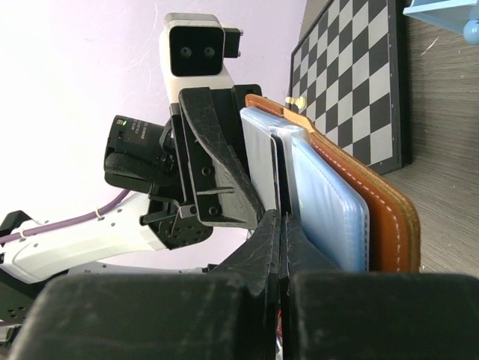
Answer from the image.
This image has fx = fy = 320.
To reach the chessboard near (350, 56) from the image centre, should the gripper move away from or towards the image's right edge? towards
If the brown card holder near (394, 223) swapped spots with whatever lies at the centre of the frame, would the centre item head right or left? right
